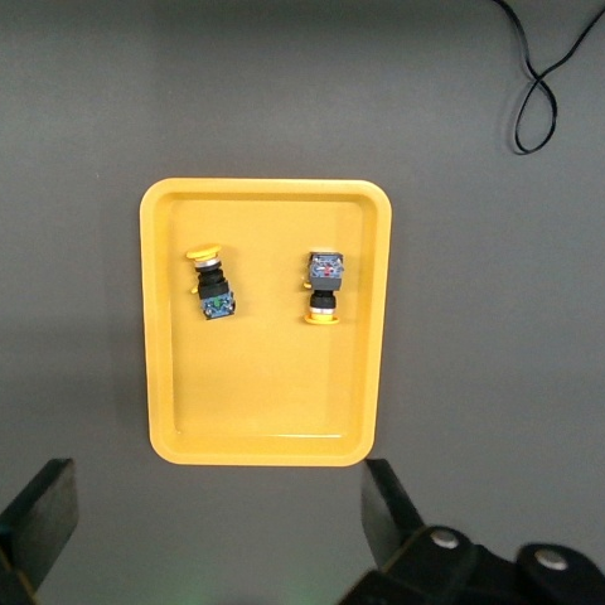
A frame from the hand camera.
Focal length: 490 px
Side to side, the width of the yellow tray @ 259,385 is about 26.5 cm.
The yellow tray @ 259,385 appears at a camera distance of 58.9 cm.
